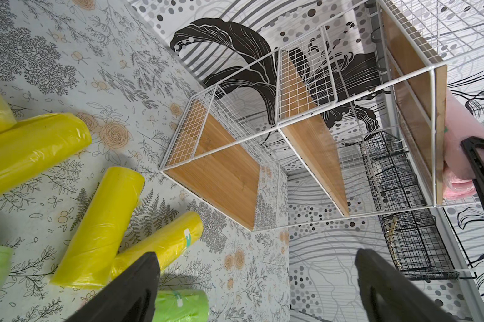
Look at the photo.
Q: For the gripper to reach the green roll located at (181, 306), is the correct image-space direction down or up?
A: Down
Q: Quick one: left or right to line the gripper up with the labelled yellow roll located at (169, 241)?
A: Left
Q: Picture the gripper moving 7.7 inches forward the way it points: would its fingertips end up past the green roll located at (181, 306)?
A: Yes
